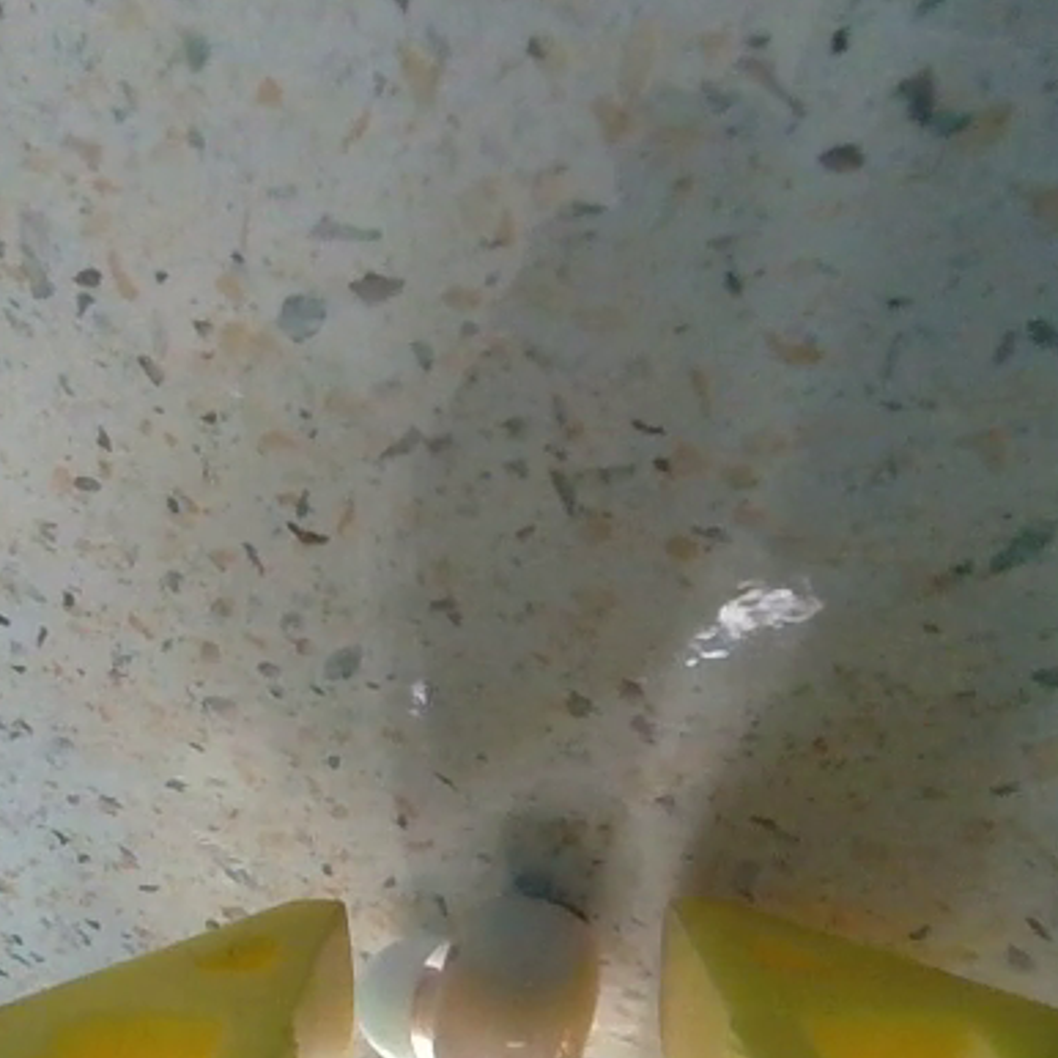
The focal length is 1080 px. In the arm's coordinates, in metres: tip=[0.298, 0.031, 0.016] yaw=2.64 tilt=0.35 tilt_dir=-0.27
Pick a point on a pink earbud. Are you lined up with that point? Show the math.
Pink earbud: pixel (522, 1007)
Going straight down, the gripper lands at: (505, 954)
Error right in the image ~ 0.003 m
Error up in the image ~ -0.002 m
Image right, in the arm's axes = (cos(yaw), sin(yaw)) = (cos(2.64), sin(2.64)) = (-0.877, 0.481)
Image up, in the arm's axes = (-sin(yaw), cos(yaw)) = (-0.481, -0.877)
Move = error right * image right + error up * image up = 0.003 * (-0.877, 0.481) + (-0.002) * (-0.481, -0.877) = (-0.002, 0.003) m
Target = tip + move = (0.298, 0.031) + (-0.002, 0.003) = (0.296, 0.034) m
Length of the move = sqrt((-0.002)**2 + 0.003**2) = 0.004 m
Lined up (within 0.02 m)? 0.004 < 0.02, so yes
